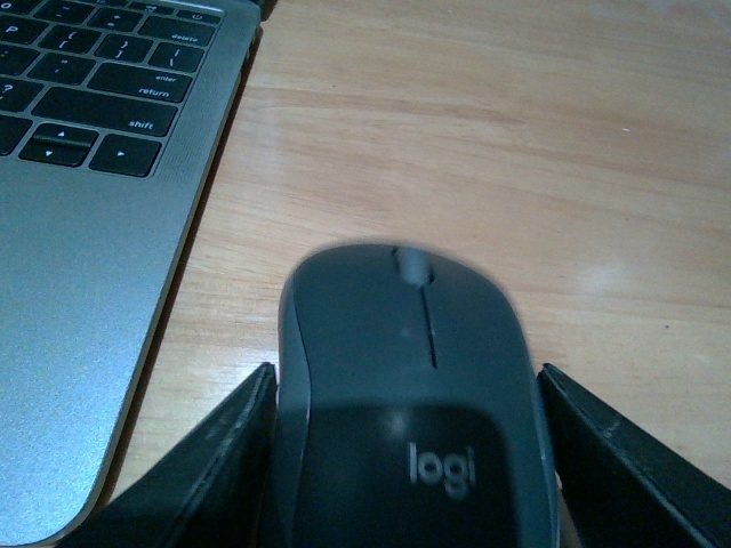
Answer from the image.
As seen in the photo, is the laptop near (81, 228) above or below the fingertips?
In the photo, the laptop near (81, 228) is above the fingertips.
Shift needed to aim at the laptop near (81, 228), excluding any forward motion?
Move 0.082 m to the left and 0.022 m up.
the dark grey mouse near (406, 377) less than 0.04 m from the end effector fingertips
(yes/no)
Yes
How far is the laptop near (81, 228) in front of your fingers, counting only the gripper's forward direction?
Approx. 0.032 m.
